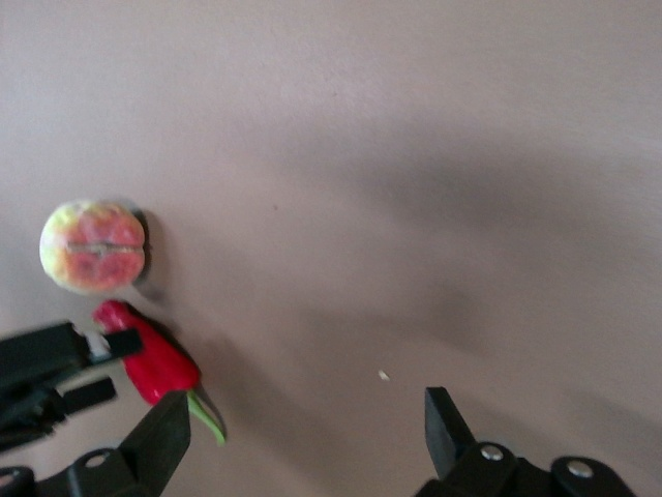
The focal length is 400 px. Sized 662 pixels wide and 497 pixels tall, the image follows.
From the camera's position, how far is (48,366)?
25.4cm

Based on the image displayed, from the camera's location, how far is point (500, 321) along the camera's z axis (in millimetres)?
195

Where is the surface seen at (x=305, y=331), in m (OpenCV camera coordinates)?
(-0.018, 0.054, 0.263)

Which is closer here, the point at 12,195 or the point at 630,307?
the point at 630,307

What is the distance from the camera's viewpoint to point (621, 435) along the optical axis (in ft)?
0.57

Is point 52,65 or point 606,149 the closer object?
point 606,149

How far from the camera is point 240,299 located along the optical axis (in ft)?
0.96

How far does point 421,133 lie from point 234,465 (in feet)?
0.95

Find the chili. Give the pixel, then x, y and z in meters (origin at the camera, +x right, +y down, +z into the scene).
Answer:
[156,363], at (-0.140, 0.090, 0.316)

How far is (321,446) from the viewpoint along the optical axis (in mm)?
268

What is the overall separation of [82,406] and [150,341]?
86 millimetres

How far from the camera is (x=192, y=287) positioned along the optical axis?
1.053 feet

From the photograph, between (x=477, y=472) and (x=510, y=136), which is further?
(x=510, y=136)

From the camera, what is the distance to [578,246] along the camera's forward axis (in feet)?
0.57

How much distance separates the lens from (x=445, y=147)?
0.653 ft

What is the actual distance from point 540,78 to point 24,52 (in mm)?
506

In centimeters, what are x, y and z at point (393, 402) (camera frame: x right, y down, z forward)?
(3.5, 8.9, 23.3)

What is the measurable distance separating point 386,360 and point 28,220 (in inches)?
18.38
